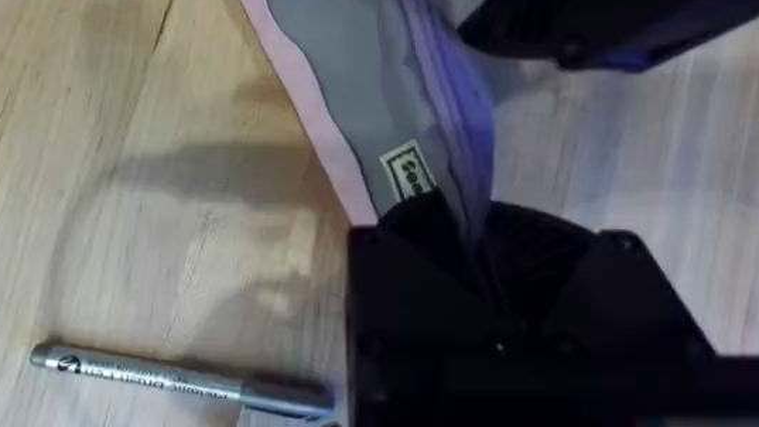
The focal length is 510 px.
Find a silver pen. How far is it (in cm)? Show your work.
Position in the image: (180, 382)
Edge pixels: (30, 357), (332, 406)
Size in the image = √((332 - 30)² + (406 - 357)²) = 306 px
Real size ≈ 14.2 cm
Distance = focal length · real size / size in the image = 510 · 14.2 / 306 = 23.7 cm
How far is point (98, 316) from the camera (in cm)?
24.8
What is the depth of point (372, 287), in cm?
14.2
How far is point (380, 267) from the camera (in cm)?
14.9
